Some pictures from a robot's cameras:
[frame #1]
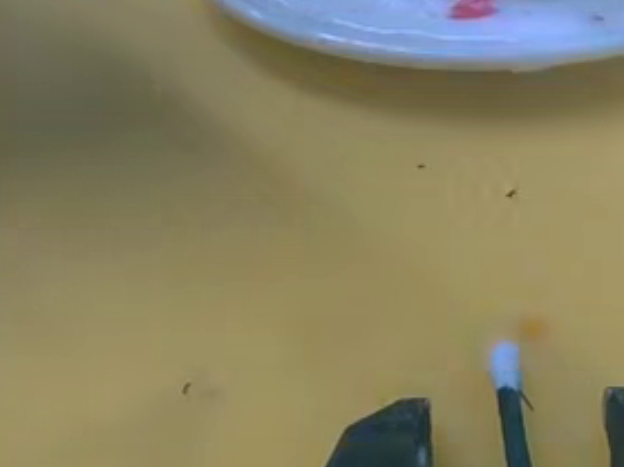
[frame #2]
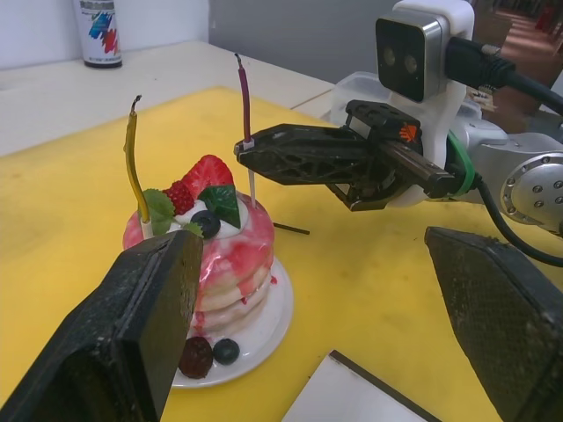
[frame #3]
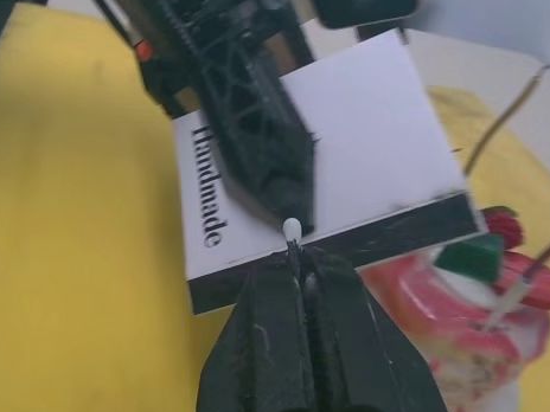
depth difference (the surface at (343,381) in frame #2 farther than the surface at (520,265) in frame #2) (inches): 4.8
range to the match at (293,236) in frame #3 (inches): 4.4
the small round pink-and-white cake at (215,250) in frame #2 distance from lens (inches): 6.7
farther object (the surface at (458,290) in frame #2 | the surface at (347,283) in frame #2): surface at (347,283) in frame #2
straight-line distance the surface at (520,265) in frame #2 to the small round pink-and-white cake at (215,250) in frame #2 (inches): 5.1
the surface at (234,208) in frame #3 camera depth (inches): 5.7
